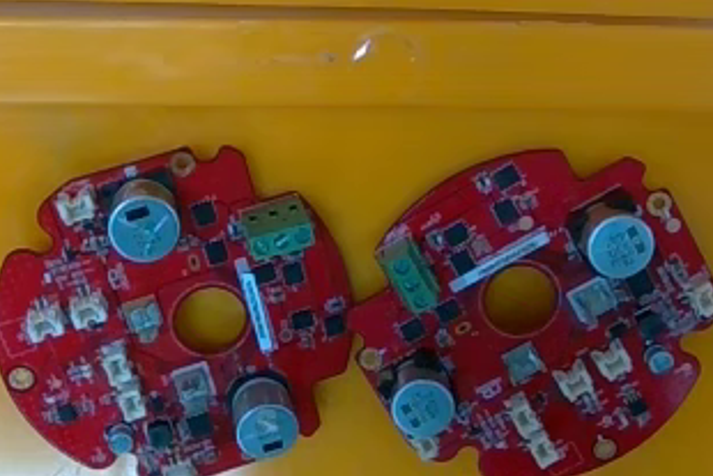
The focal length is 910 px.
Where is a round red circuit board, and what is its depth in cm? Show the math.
Location: (624, 272)
Edges: (382, 399), (688, 234)
Size in pixels = √((688 − 382)² + (399 − 234)²) = 348 px
Actual size ≈ 8.9 cm
Distance from the camera = focal length × actual size ÷ size in pixels = 910 × 8.9 ÷ 348 = 23.3 cm
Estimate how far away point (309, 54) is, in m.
0.152
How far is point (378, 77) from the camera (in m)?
0.154
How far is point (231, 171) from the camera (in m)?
0.222
